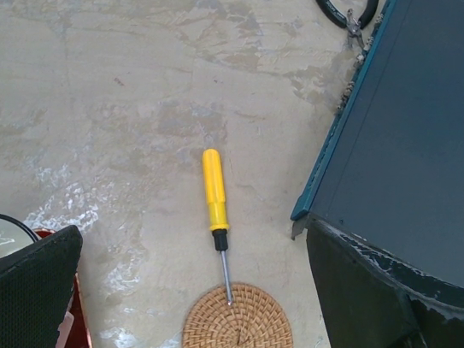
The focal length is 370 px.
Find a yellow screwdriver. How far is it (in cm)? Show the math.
Position in the image: (211, 156)
Edge pixels: (210, 149), (228, 304)
Apparent span = √((228 - 210)² + (304 - 149)²) = 156 px
True span ≈ 14.6 cm
Distance from the camera = focal length × true span / apparent span = 370 × 14.6 / 156 = 34.6 cm
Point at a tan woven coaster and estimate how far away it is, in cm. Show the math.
Position in the image: (236, 337)
Edge pixels: (185, 326), (290, 326)
Apparent span = 290 - 185 = 105 px
True span ≈ 9.4 cm
Distance from the camera = focal length × true span / apparent span = 370 × 9.4 / 105 = 33.1 cm
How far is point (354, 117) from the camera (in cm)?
36.1
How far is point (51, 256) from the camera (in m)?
0.12
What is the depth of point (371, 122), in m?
0.36
